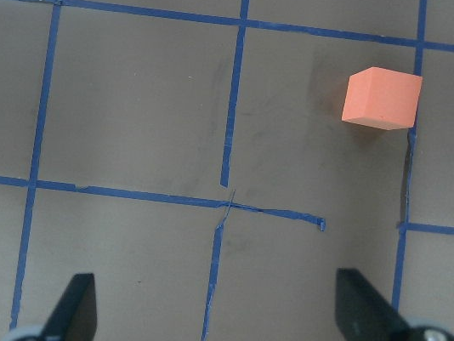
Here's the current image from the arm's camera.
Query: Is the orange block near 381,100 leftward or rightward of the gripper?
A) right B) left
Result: A
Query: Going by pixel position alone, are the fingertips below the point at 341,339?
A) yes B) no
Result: B
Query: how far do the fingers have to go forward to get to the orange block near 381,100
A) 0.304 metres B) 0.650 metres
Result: A
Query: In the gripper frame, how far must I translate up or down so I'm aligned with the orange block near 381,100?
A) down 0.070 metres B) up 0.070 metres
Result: B
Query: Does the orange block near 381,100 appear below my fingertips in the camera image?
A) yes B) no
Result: B
